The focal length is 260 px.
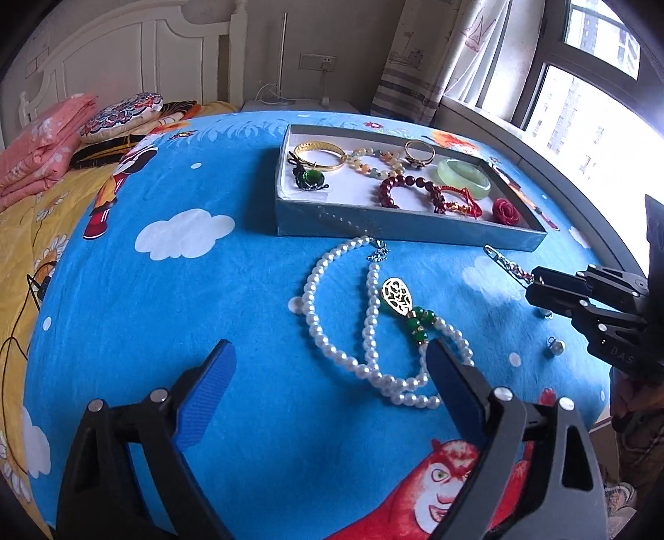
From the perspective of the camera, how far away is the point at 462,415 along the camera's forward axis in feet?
0.234

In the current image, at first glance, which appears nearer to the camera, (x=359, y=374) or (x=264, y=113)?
(x=359, y=374)

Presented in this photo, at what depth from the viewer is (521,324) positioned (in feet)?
0.550

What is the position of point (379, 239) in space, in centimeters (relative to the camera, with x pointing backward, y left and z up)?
(-20.1, -3.8, 2.7)

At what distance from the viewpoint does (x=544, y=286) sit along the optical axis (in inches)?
5.45

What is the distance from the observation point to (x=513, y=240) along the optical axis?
0.703ft

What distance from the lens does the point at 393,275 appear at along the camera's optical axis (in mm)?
181

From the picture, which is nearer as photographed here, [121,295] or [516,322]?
[121,295]

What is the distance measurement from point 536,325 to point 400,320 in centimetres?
13.9

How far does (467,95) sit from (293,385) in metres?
1.075

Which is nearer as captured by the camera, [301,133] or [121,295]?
[121,295]

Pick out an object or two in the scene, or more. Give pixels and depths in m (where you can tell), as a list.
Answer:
- blue printed bedspread (233, 416): 0.108 m
- pierced gold-toned metal pendant (397, 295): 0.163 m
- pearl necklace (365, 332)

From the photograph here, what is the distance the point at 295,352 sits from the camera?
0.136 meters

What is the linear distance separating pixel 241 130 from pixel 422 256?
0.315 metres

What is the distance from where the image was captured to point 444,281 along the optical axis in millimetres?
184

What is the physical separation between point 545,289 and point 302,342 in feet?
0.573

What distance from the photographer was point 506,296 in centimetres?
18.4

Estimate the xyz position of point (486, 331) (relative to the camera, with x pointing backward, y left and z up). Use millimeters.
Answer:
(-159, -113, -42)
